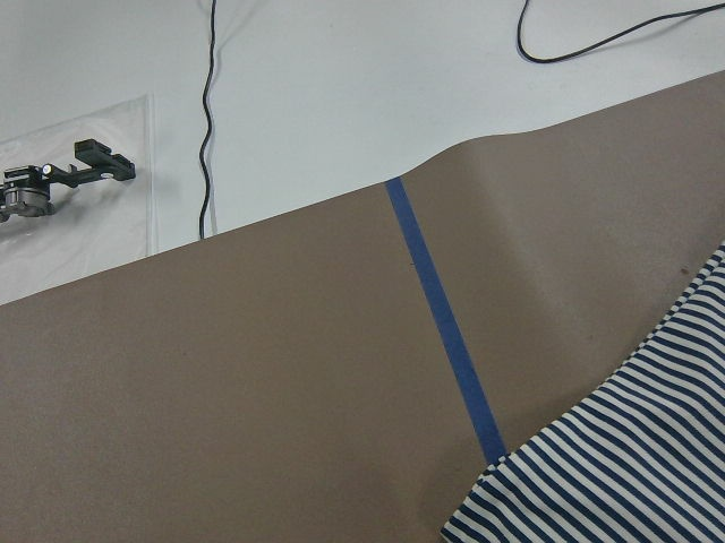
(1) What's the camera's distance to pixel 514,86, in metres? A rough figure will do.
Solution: 0.49 metres.
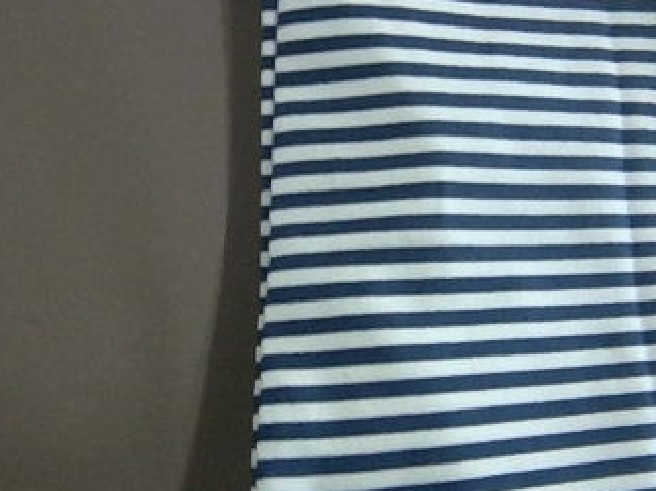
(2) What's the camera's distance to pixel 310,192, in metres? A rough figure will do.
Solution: 0.19 metres.
